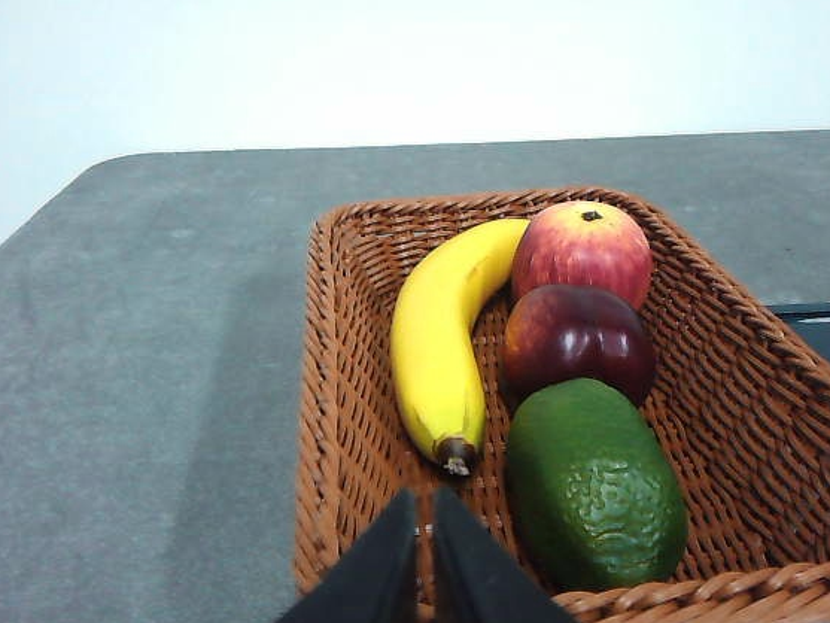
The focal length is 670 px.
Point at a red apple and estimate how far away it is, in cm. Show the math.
Location: (583, 252)
Endpoints: (518, 245), (652, 259)
Span in the image = √((652 - 518)² + (259 - 245)²) = 135 px
True span ≈ 6.6 cm
Distance from the camera = focal length × true span / span in the image = 670 × 6.6 / 135 = 32.8 cm
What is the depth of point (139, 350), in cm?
38.1
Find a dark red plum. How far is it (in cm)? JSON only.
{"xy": [580, 337], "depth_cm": 27.5}
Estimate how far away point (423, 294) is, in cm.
33.0
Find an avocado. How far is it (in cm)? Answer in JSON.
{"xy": [595, 485], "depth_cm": 20.9}
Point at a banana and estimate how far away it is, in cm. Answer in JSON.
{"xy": [444, 345], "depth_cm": 29.2}
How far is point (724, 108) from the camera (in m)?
0.749
